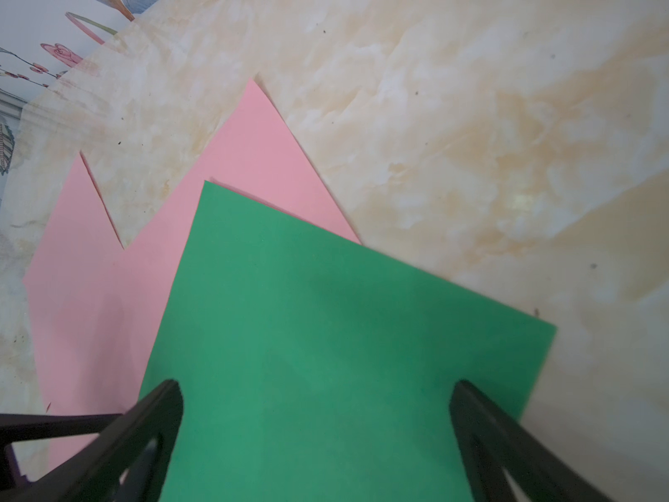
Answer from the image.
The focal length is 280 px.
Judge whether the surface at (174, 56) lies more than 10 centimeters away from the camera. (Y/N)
Y
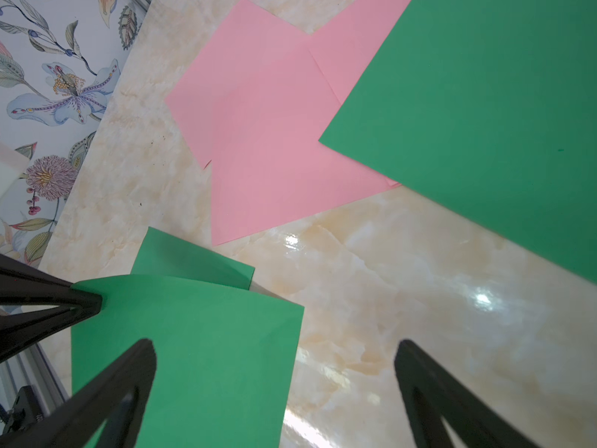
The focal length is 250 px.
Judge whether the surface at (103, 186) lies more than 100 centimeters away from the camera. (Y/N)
N
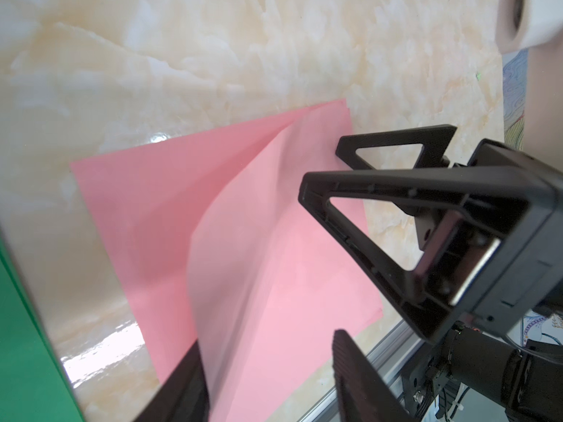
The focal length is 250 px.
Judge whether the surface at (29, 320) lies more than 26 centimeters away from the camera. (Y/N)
N
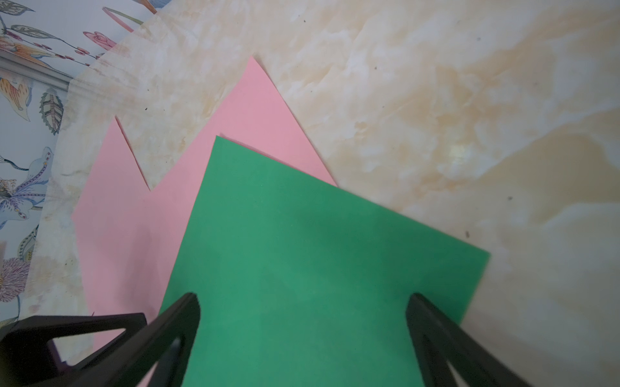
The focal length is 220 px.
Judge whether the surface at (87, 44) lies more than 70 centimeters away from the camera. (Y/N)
N
